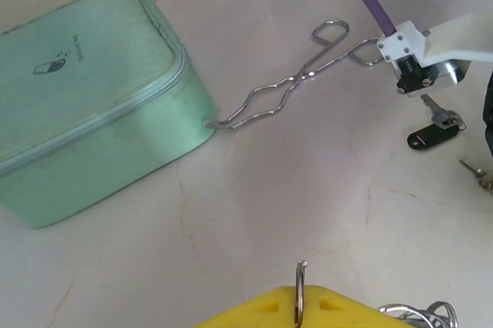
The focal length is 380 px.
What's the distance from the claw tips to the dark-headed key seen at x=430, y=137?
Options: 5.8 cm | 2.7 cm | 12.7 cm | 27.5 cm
27.5 cm

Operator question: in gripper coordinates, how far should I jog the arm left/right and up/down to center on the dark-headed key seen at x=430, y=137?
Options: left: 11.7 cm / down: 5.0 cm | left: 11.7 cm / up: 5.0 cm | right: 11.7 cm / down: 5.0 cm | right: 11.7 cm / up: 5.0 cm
right: 11.7 cm / down: 5.0 cm

